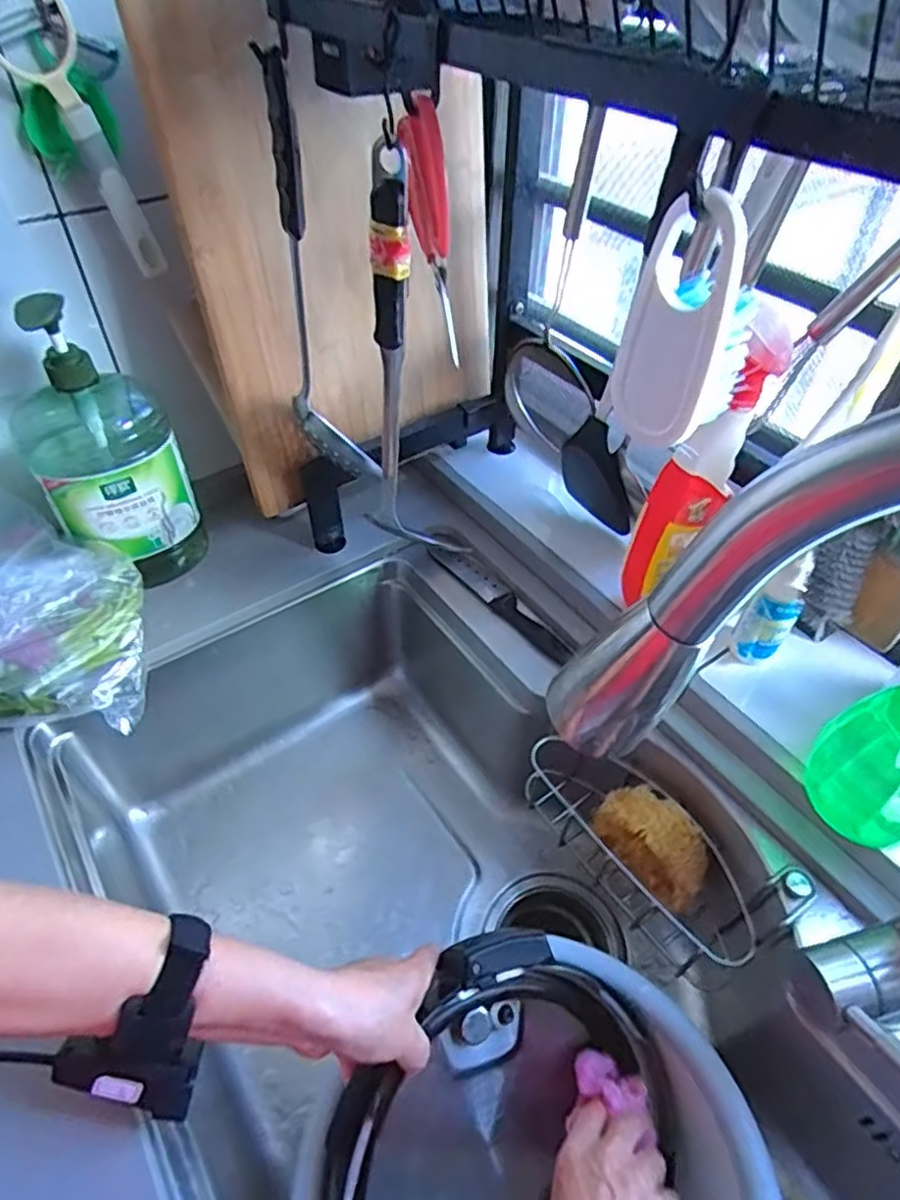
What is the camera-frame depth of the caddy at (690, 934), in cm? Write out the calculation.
Edges: (538, 739), (791, 937)
Physical size parallel to the image plane ≈ 28.1 cm
Size in pixels = √((791 − 538)² + (937 − 739)²) = 321 px
Focal length ≈ 680 px
Distance = focal length × physical size / size in pixels = 680 × 28.1 / 321 = 59.5 cm
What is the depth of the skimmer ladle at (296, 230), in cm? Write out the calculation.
Edges: (249, 43), (351, 477)
Physical size parallel to the image plane ≈ 33.7 cm
Size in pixels = √((351 − 249)² + (477 − 43)²) = 446 px
Distance = focal length × physical size / size in pixels = 680 × 33.7 / 446 = 51.4 cm
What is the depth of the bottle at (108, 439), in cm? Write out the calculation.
Edges: (19, 299), (171, 580)
Physical size parallel to the image plane ≈ 29.8 cm
Size in pixels = √((171 − 19)² + (580 − 299)²) = 319 px
Distance = focal length × physical size / size in pixels = 680 × 29.8 / 319 = 63.5 cm
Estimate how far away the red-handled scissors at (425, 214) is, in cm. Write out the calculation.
Edges: (412, 93), (456, 369)
Physical size parallel to the image plane ≈ 15.5 cm
Size in pixels = √((456 − 412)² + (369 − 93)²) = 279 px
Distance = focal length × physical size / size in pixels = 680 × 15.5 / 279 = 37.8 cm
